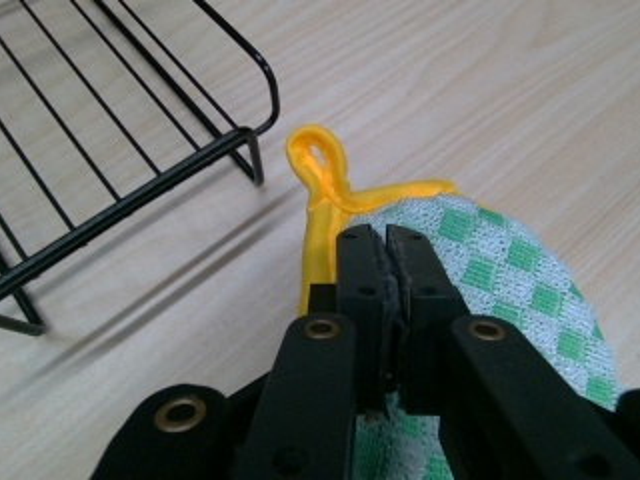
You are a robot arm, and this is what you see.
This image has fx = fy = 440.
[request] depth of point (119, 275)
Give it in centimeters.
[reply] 18.7 centimeters.
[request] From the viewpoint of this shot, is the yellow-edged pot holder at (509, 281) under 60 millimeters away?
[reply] No.
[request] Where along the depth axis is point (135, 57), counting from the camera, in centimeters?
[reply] 23.3 centimeters.
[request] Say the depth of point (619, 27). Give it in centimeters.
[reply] 24.7 centimeters.
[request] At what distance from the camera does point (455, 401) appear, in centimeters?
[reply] 7.3 centimeters.
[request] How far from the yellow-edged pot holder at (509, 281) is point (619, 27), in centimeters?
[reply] 21.8 centimeters.
